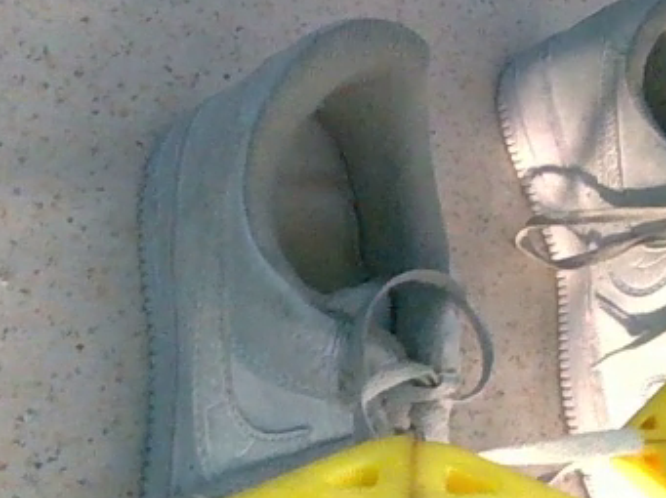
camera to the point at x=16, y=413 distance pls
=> 26.1 centimetres
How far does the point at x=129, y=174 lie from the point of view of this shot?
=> 29.8 centimetres
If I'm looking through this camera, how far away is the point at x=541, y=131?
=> 38.5 centimetres
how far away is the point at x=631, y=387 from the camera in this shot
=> 35.1 centimetres
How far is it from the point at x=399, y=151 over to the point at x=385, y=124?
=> 1.0 centimetres
